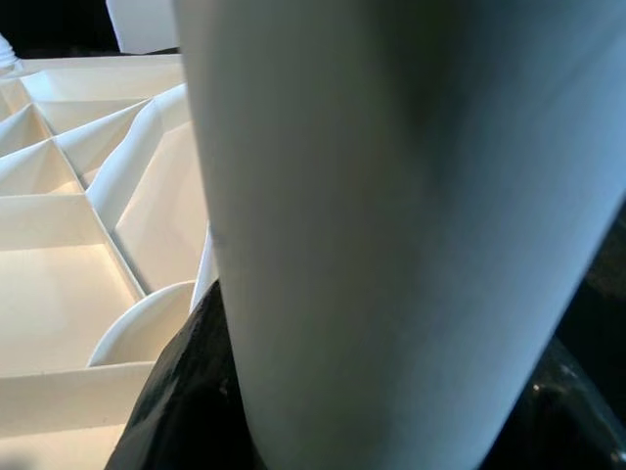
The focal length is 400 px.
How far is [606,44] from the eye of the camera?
44 millimetres

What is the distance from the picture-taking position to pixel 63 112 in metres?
0.290

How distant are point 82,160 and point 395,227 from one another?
23.9 cm

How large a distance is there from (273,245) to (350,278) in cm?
1.2

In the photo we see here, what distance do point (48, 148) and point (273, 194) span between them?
24.2 cm

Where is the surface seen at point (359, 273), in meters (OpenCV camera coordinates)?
(0.006, 0.006, 0.052)

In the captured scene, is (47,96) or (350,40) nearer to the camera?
(350,40)

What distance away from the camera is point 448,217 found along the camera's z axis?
0.049 metres

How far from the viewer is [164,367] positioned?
61mm

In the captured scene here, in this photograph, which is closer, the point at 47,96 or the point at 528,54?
the point at 528,54

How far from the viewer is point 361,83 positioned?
4.3 centimetres

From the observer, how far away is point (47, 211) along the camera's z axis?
17.9 centimetres

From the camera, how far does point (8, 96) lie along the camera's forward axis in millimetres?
308

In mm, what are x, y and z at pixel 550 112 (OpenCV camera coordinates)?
(28, -14, 45)

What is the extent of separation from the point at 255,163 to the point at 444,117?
2.4cm

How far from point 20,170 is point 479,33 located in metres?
0.251

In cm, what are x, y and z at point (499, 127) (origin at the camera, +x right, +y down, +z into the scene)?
(2.2, -1.2, 4.5)

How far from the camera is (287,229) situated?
2.07 inches

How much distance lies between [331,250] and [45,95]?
13.64 inches

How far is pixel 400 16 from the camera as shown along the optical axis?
4.0 cm

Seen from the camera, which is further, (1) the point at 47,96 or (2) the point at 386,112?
(1) the point at 47,96
